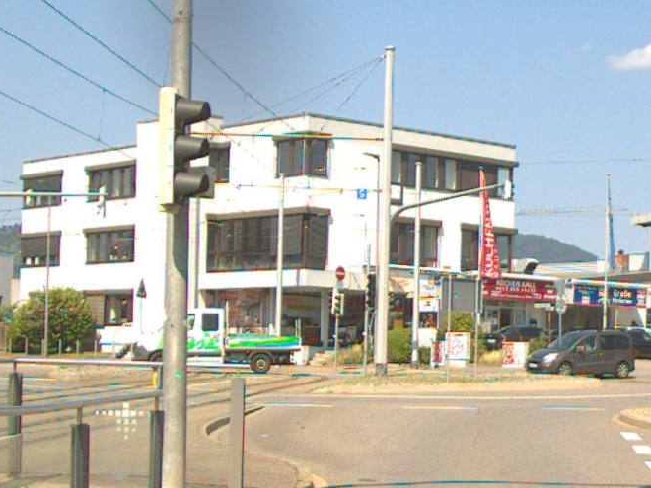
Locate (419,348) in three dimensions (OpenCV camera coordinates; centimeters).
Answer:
(418, 444, 7119)

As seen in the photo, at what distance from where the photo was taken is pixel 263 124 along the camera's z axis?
262 ft

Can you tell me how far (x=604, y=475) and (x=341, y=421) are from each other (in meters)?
9.93

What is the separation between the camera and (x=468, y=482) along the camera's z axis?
1654 cm

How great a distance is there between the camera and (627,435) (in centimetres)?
2466

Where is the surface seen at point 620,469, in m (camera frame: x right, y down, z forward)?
(3.46, 2.52, 18.38)

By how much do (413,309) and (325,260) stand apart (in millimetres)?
11351

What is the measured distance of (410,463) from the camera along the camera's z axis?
18.7 metres

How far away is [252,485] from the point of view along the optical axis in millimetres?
15191

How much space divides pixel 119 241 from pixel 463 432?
55.9 metres

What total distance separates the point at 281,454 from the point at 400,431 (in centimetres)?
536

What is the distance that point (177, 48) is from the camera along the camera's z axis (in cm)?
1271

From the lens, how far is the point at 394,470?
17.8 metres

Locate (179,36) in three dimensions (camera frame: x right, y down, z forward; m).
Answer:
(-1.13, -1.53, 12.75)

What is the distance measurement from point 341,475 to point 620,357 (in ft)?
148

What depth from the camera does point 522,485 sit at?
16303mm

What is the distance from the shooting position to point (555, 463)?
19090 millimetres

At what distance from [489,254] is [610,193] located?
5.92 meters
